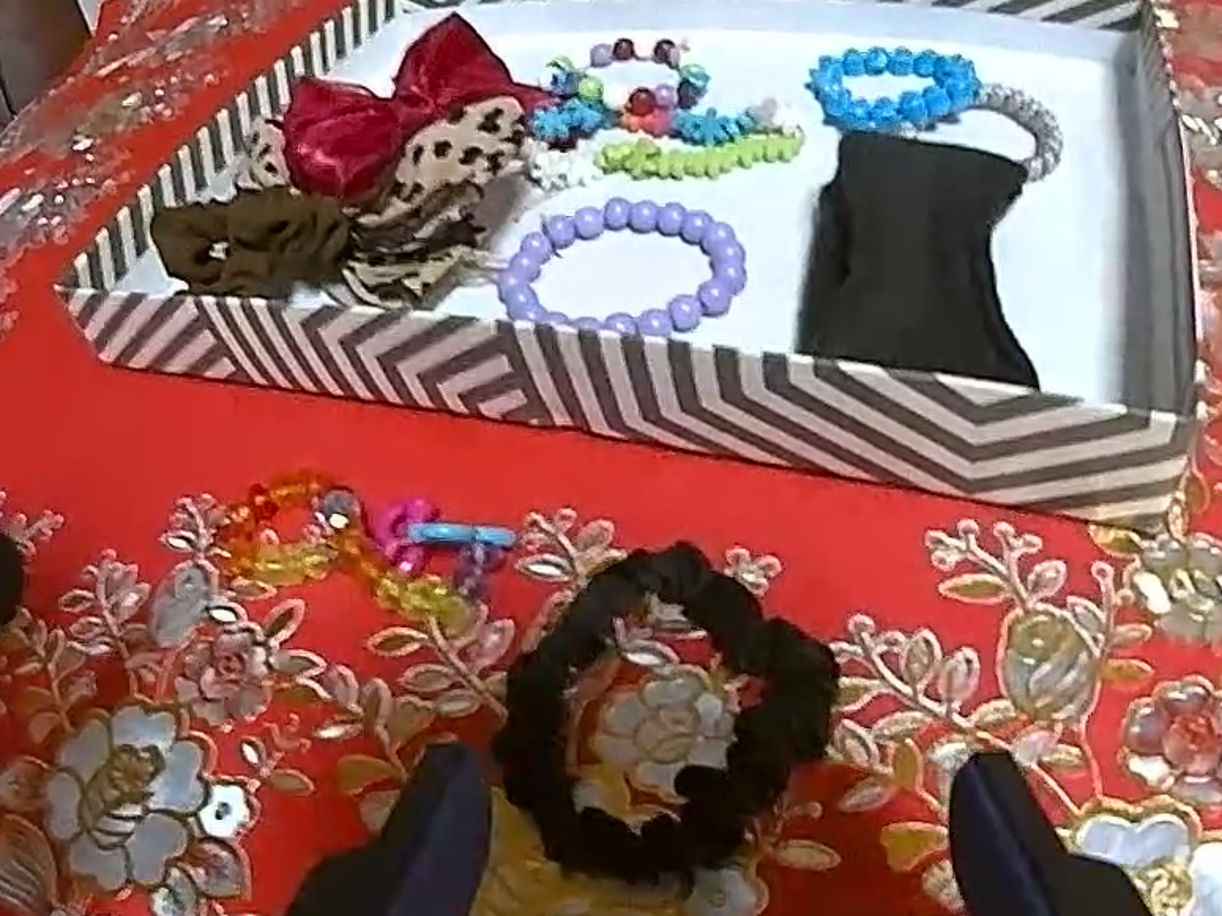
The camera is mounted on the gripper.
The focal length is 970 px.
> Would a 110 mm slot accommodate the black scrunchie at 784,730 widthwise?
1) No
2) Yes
2)
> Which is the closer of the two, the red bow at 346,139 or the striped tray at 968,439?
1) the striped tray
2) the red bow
1)
